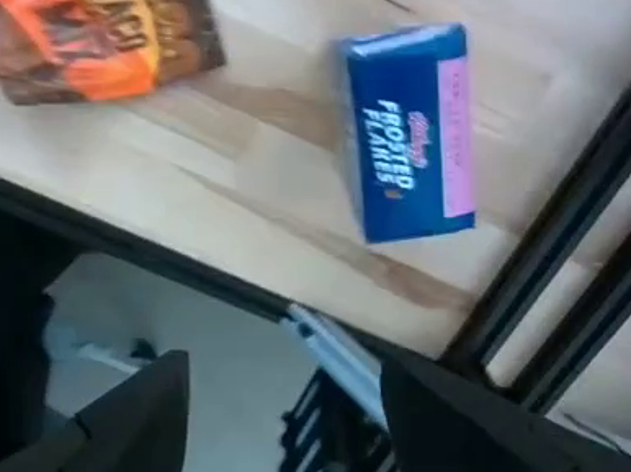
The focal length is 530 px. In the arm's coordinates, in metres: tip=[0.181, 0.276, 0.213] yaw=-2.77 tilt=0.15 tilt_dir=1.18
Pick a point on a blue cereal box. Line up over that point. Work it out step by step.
Blue cereal box: at (404, 67)
Spot straight below the gripper: (303, 148)
Error right in the picture: about 0.047 m
Error up in the picture: about 0.046 m
Picture right, in the arm's axes = (cos(yaw), sin(yaw)) = (cos(-2.77), sin(-2.77)) = (-0.932, -0.363)
Picture up, in the arm's axes = (-sin(yaw), cos(yaw)) = (0.363, -0.932)
Move = error right * picture right + error up * picture up = 0.047 * (-0.932, -0.363) + 0.046 * (0.363, -0.932) = (-0.027, -0.060) m
New position = tip + move = (0.181, 0.276) + (-0.027, -0.060) = (0.154, 0.216) m
Length of the move = sqrt((-0.027)^2 + (-0.060)^2) = 0.066 m
Lined up before moving (within 0.02 m)? 0.066 >= 0.02, so no
